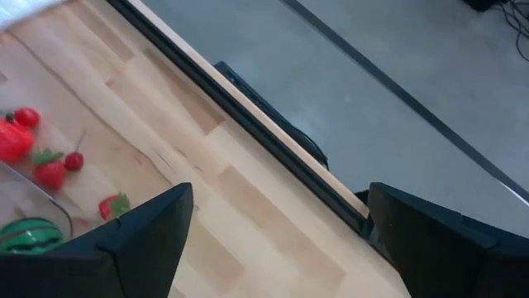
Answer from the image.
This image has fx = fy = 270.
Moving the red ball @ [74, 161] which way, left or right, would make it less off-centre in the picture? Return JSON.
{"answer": "right"}
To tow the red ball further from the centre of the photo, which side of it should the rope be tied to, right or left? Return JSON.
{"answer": "left"}
